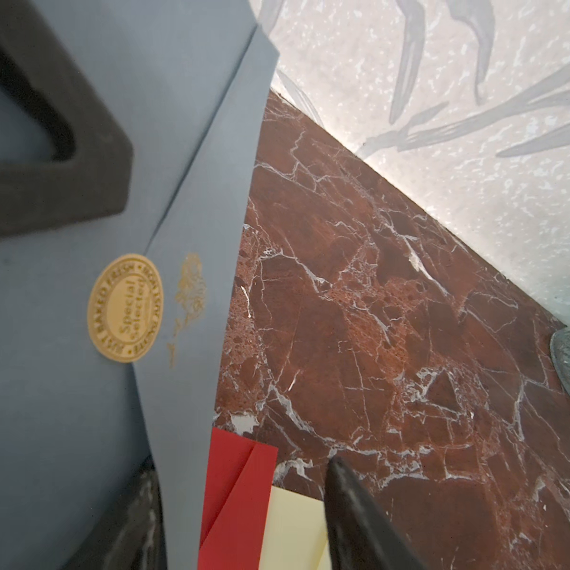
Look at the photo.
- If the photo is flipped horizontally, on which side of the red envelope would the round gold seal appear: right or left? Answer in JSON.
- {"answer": "right"}
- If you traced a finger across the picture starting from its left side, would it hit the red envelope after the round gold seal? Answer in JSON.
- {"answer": "yes"}
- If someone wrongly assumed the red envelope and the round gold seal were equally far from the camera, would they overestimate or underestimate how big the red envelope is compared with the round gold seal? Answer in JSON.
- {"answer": "underestimate"}
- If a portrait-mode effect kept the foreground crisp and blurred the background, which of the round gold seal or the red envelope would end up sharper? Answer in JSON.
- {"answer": "the round gold seal"}
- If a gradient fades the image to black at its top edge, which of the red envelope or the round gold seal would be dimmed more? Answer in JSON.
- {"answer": "the round gold seal"}
